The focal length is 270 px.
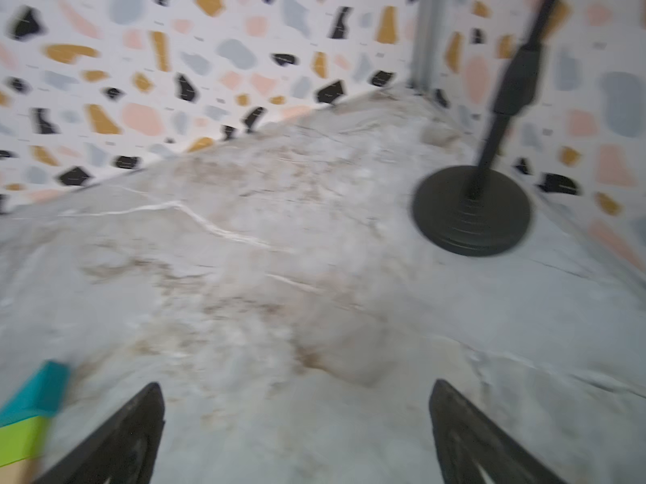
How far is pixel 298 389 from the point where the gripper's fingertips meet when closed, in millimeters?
149

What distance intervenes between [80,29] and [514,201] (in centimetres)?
57.4

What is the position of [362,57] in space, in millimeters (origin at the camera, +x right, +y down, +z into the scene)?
(66, -301, 482)

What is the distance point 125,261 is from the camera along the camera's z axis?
0.332 meters

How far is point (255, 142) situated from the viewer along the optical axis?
448 millimetres

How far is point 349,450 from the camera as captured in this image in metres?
0.202

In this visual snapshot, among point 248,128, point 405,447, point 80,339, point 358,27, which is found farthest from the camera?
point 248,128

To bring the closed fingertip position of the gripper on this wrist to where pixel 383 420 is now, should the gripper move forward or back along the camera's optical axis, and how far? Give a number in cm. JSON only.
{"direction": "forward", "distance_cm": 11.6}

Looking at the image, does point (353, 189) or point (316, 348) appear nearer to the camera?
point (316, 348)

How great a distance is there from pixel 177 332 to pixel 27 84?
424mm

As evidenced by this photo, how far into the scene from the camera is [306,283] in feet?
0.934

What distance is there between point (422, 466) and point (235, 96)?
51.2 cm

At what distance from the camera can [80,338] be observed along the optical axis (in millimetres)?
274

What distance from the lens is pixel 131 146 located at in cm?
45.8

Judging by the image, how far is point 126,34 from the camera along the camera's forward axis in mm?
358

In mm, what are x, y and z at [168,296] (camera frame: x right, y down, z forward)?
(-176, 58, 294)

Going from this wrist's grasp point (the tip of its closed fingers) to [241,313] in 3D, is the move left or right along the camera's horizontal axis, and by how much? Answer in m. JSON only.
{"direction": "left", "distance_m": 0.076}

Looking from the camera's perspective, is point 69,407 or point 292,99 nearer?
point 69,407

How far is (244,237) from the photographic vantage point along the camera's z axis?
0.332m

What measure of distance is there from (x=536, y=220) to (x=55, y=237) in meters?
0.627

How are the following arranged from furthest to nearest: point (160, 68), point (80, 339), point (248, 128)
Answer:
point (248, 128)
point (160, 68)
point (80, 339)

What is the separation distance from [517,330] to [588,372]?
0.046 metres

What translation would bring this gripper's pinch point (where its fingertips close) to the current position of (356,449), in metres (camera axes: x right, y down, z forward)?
(0.032, 0.091, 0.107)

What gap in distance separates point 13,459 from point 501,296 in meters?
0.431

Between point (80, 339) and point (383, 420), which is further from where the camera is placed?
point (80, 339)

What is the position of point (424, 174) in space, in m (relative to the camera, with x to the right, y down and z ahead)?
(0.126, -0.080, 0.358)

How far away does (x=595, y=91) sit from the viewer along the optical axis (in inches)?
11.63
